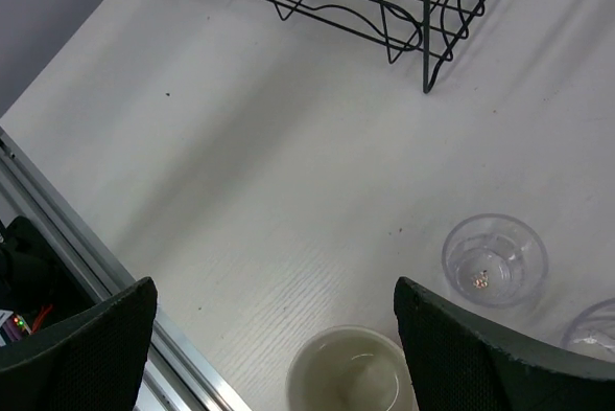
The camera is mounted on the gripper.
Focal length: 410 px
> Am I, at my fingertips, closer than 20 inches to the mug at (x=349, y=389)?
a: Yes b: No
a
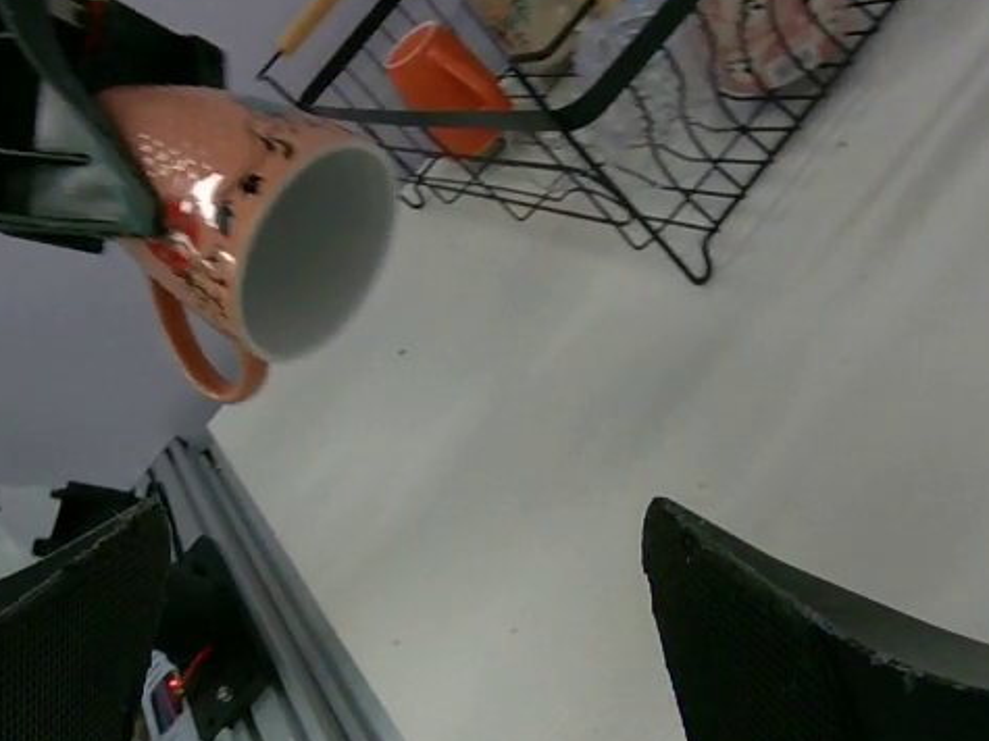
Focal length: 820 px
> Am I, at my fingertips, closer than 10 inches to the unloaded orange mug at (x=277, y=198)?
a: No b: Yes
b
